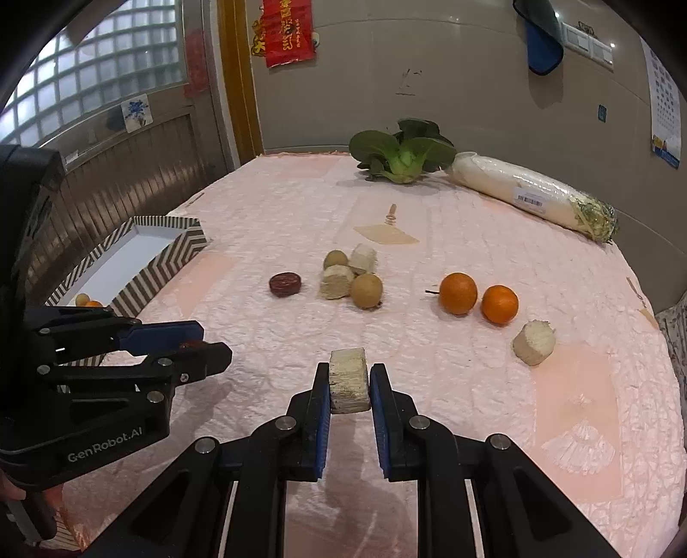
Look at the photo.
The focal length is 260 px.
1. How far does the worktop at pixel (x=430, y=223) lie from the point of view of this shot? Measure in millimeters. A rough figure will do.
310
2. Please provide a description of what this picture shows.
Black robotic grippers are positioned over a cloth-covered table, one of them holding a pale block-like piece, with small orange fruits, other small round items, a leafy green vegetable and a long white wrapped vegetable laid out beyond.
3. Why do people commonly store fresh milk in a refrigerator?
The cold slows the growth of bacteria, so the milk stays fresh for longer.
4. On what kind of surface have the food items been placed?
A table with a pale pink covering
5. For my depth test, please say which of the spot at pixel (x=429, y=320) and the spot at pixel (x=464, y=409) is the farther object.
spot at pixel (x=429, y=320)
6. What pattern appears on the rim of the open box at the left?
The rim of the box has a pattern of dark and light stripes.
